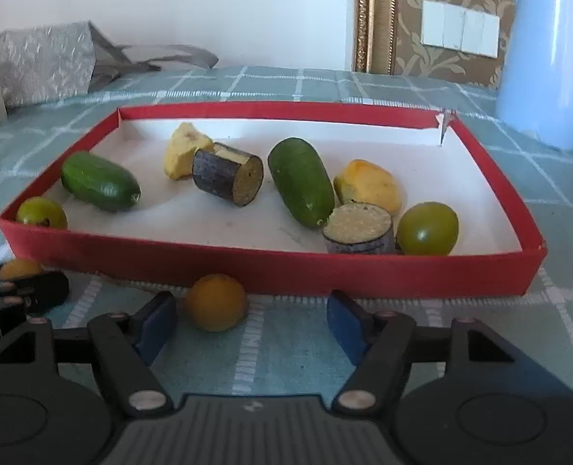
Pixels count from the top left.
(1) Give the 3D distance separating the small orange fruit at x=216, y=301 and the spot at x=177, y=370. I need it in m. Leave out the unit.
Solution: 0.035
(2) Say which is more distant from the camera: the spot at x=204, y=155 or the small orange fruit at x=216, y=301.
Solution: spot at x=204, y=155
(3) What depth does the camera see the spot at x=397, y=92 at? I need it in m. Leave out the unit.
Solution: 0.470
(4) Camera-to-spot at x=453, y=21 range? I need it in m. Leave out the unit.
Solution: 0.542
